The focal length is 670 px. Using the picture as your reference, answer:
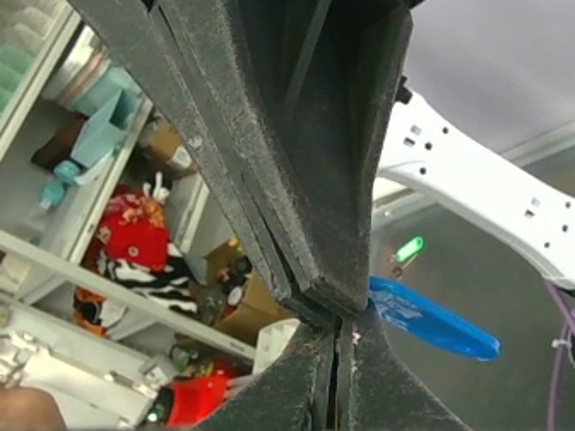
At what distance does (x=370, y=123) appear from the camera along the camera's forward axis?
5.66 inches

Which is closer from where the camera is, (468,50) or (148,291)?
(468,50)

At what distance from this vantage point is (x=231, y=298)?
7.430 feet

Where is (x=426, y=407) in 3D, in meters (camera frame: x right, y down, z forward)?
(0.018, 0.024, 0.083)

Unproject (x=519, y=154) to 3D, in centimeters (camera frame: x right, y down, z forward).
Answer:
(30.3, -8.0, 84.9)

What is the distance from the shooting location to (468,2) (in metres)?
0.689

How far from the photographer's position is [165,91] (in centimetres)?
12.5

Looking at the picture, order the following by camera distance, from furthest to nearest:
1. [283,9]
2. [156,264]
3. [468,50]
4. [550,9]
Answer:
[156,264]
[468,50]
[550,9]
[283,9]

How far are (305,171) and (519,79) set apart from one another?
0.711 m

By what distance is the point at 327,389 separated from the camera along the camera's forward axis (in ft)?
0.306

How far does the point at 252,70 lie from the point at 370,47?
0.048m

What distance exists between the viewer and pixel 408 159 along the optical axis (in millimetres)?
475

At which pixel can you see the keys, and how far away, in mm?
[435,320], 144 mm

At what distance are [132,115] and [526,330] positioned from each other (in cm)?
182.5

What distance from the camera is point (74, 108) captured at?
235.9cm

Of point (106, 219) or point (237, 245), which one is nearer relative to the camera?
point (106, 219)

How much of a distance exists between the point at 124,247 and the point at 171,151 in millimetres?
420

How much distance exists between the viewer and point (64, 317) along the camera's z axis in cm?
234.6
